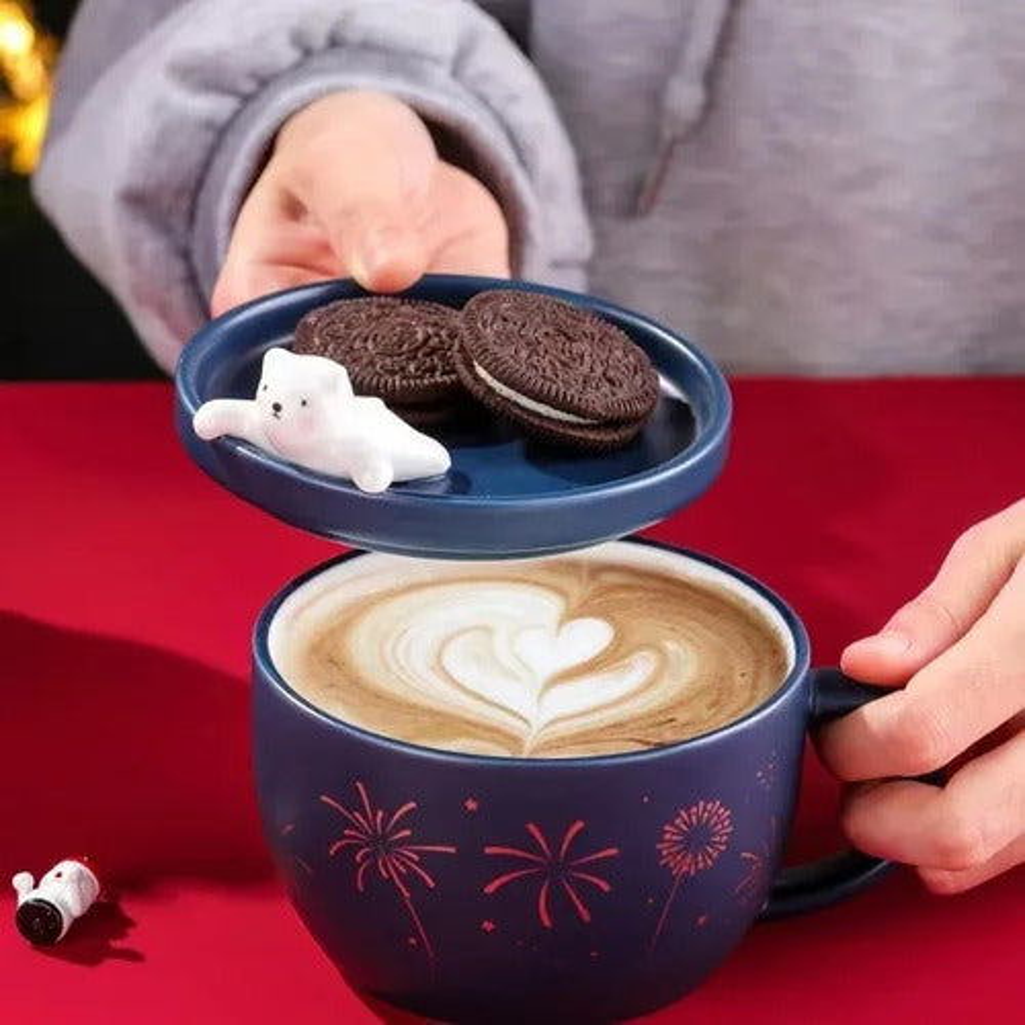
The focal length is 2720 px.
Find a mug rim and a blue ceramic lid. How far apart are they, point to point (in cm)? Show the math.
Mug rim: pixel (519, 759), depth ≈ 53.7 cm
Blue ceramic lid: pixel (482, 456), depth ≈ 58.7 cm
Gap across the image ≈ 6.2 cm
Depth gap = 58.7 - 53.7 = 5.0 cm
Distance = √(gap across the image² + depth gap²) = √(6.2² + 5.0²) = 8.0 cm
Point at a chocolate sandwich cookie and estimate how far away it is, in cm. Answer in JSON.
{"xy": [556, 370], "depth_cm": 59.1}
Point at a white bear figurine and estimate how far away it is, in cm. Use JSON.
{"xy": [324, 425], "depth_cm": 54.7}
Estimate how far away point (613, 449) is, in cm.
59.7
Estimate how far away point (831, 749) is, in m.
0.592
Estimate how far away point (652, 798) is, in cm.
54.3
